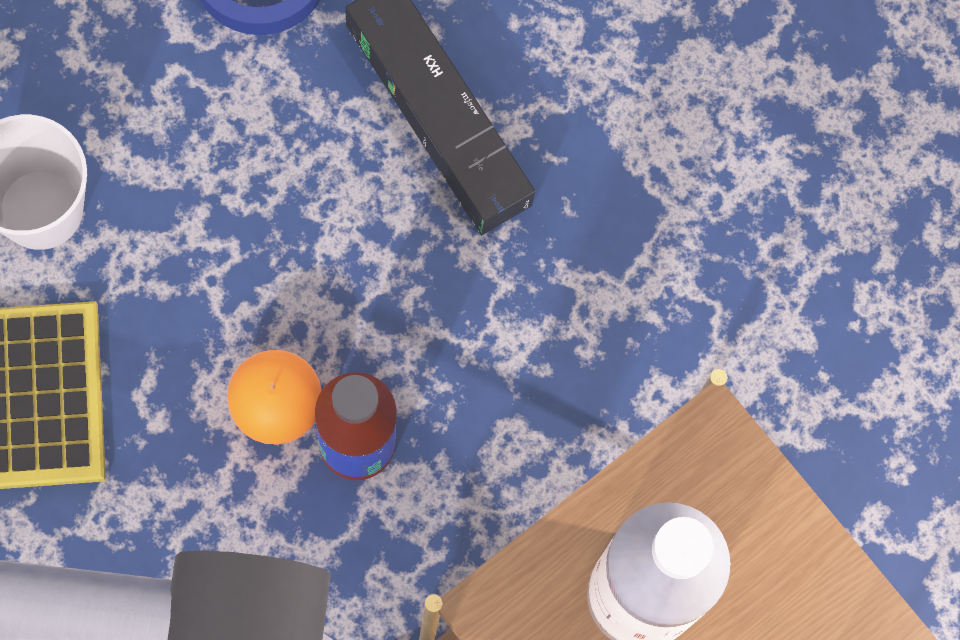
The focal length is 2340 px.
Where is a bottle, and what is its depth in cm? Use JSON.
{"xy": [658, 574], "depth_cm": 121.3}
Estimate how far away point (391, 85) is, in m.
1.72
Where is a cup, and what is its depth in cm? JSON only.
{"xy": [40, 181], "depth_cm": 171.6}
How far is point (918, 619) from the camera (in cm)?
138.7
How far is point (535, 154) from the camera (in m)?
1.74
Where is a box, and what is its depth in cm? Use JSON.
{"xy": [441, 110], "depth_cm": 170.4}
